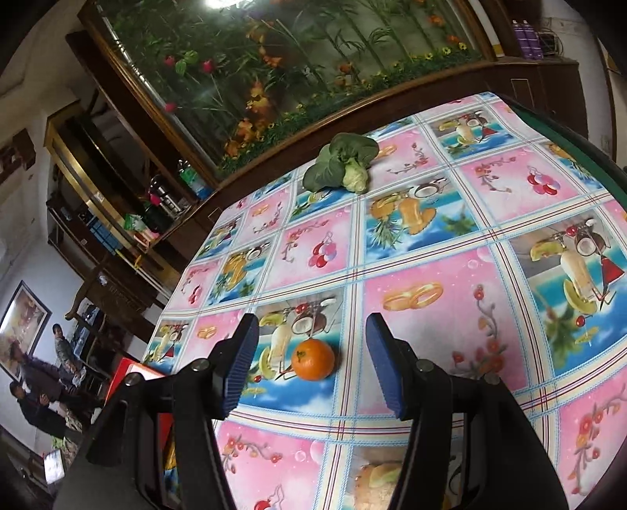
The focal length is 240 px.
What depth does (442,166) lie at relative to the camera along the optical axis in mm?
284

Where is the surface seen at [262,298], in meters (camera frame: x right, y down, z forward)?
(-0.062, 0.051, 0.306)

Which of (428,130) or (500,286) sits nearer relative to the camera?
(500,286)

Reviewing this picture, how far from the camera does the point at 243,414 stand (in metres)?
0.195

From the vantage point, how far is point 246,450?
16.2cm

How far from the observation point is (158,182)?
1575mm

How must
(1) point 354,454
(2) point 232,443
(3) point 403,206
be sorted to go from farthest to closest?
(3) point 403,206 → (2) point 232,443 → (1) point 354,454

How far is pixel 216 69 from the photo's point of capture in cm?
93.0

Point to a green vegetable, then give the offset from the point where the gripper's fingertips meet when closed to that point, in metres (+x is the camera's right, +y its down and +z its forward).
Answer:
(341, 164), offset (0.045, -0.178, 0.212)

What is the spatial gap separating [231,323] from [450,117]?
19.55 inches

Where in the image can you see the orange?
(312, 359)

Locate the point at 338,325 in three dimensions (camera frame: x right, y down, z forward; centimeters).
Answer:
(2.5, 6.1, 21.4)

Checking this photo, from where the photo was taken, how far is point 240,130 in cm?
117.9

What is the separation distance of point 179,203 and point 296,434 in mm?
1822

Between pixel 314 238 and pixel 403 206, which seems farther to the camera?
pixel 314 238

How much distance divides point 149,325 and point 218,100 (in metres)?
1.313

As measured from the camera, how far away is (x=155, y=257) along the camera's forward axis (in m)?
1.909

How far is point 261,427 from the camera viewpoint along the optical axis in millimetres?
176

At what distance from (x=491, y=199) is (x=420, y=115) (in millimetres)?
282
